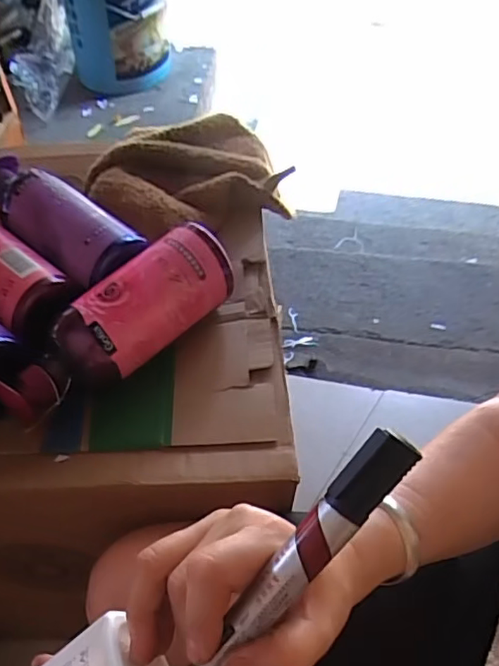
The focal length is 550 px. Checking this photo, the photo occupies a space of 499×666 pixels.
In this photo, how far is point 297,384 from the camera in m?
1.11

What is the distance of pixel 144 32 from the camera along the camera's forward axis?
1565mm

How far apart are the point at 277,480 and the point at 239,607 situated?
0.22 meters

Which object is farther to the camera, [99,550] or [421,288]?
[421,288]

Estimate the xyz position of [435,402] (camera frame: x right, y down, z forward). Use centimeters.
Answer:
(33.9, 14.7, 109.0)

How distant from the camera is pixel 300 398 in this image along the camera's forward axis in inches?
42.82

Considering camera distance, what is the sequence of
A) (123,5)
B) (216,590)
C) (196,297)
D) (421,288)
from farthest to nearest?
(123,5)
(421,288)
(196,297)
(216,590)

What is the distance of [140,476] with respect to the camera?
1.393 ft

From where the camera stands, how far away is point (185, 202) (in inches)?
24.46

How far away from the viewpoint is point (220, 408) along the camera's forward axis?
18.72 inches

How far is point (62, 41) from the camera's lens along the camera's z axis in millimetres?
1722

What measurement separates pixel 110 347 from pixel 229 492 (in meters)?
0.15

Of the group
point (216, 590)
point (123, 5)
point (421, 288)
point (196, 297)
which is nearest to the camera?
point (216, 590)

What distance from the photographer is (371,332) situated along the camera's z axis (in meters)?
1.24

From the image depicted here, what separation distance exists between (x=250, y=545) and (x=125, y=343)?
0.910 ft

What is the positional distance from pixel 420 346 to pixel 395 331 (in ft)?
0.20

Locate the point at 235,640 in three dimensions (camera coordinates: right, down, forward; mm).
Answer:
(-5, 127, 206)

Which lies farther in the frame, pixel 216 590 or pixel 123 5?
pixel 123 5

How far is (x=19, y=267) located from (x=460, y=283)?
1050 millimetres

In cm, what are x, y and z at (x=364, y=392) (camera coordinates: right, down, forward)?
(21.2, 12.9, 109.6)

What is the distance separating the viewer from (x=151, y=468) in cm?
43.3

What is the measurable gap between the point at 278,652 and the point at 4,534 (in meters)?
0.36

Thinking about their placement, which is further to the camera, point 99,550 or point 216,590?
point 99,550
